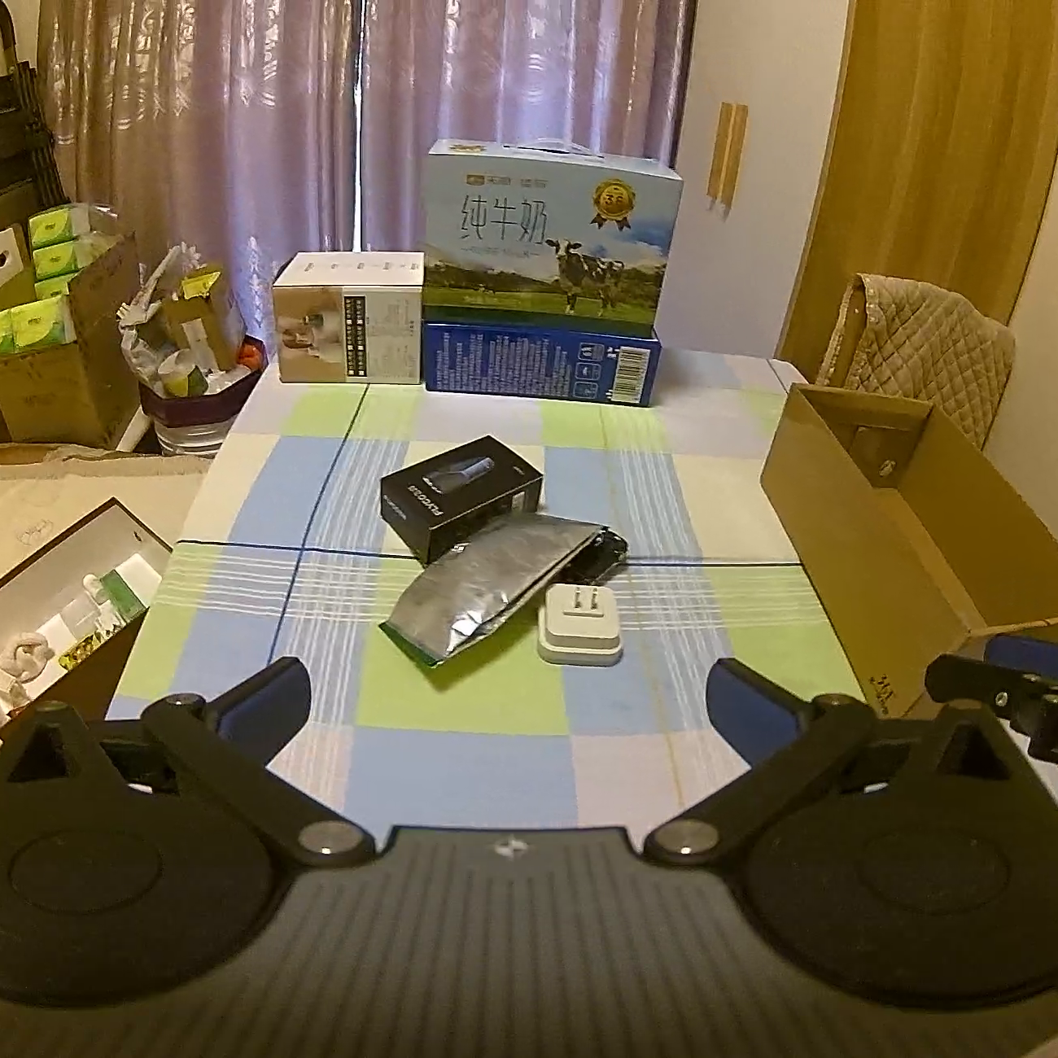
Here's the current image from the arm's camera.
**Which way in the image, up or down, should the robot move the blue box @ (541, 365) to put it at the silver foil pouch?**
down

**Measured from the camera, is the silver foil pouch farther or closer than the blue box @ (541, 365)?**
closer

